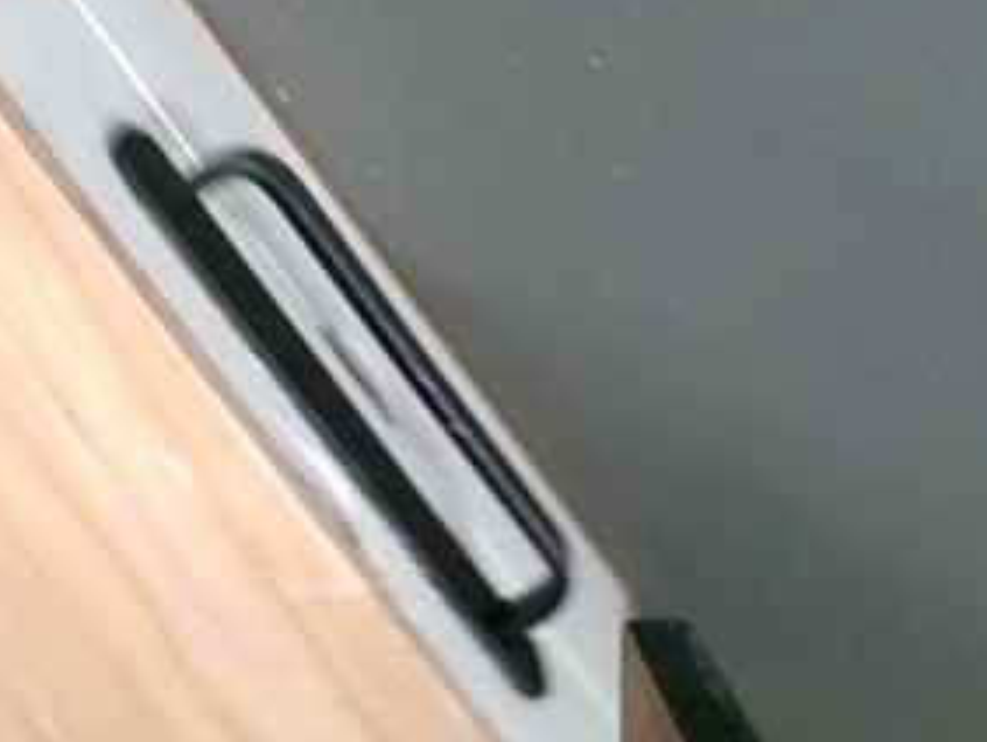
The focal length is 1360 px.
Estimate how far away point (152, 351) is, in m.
0.332
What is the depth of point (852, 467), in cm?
53.5
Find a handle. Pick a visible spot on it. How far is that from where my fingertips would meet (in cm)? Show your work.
Where the fingertips would meet: pixel (230, 713), depth ≈ 16.4 cm
Handle: pixel (169, 194), depth ≈ 37.3 cm
Forward = object depth - fingertip depth = 37.3 - 16.4 = 20.9 cm
Right of the fingertips ≈ -3.0 cm
Down from the fingertips ≈ -6.4 cm
Total distance = √(forward² + right² + down²) = √(20.9² + (-3.0)² + (-6.4)²) = 22.1 cm
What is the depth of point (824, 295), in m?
0.519
